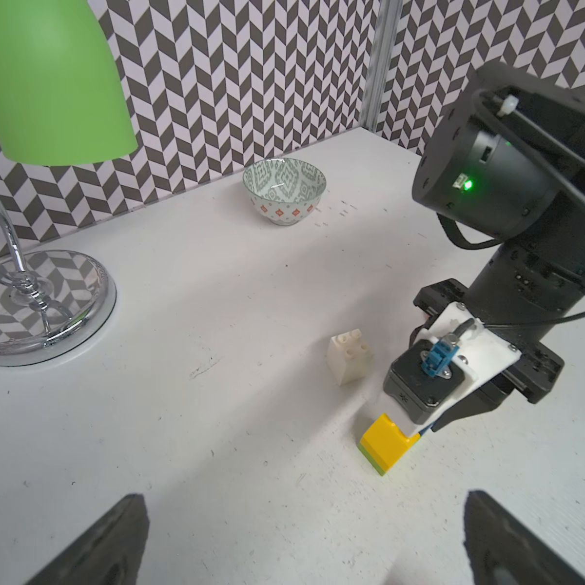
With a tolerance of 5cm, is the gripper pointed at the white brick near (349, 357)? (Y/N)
N.

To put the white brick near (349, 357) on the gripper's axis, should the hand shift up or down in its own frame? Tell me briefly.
Move down.

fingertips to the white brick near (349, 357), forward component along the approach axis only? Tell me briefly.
Around 18.7cm to go.

